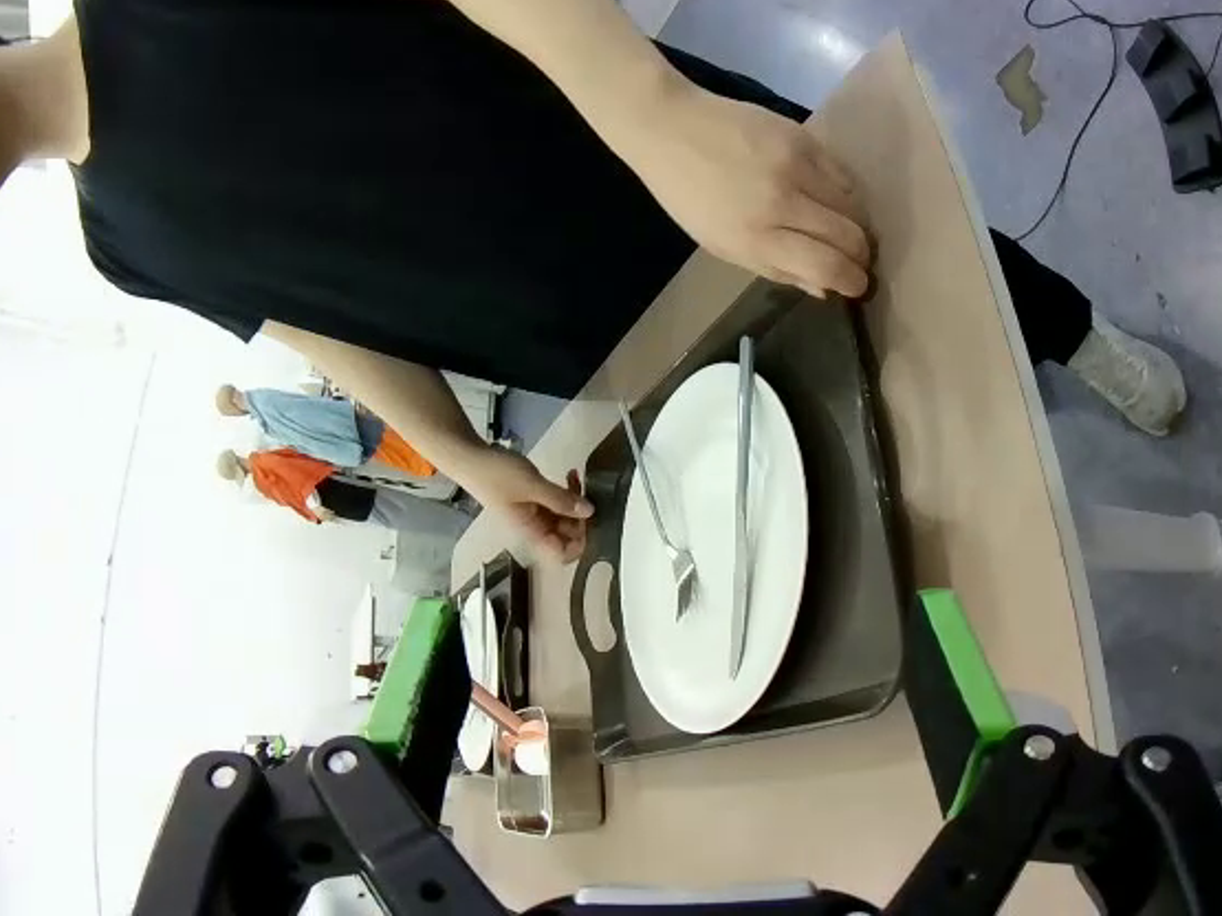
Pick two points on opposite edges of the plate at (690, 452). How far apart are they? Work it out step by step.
True size ≈ 26.1 cm
Edge pixels: (702, 733), (726, 363)
Apparent size = sqrt((726 - 702)^2 + (733 - 363)^2) = 371 px
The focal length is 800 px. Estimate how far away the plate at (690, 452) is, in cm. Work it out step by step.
Distance from the camera = focal length * true size / apparent size = 800 * 26.1 / 371 = 56.3 cm
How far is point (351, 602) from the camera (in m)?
4.48
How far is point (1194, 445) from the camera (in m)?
1.06
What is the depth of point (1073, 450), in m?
1.27
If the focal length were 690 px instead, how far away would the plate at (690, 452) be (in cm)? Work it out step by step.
Distance from the camera = focal length * true size / apparent size = 690 * 26.1 / 371 = 48.5 cm
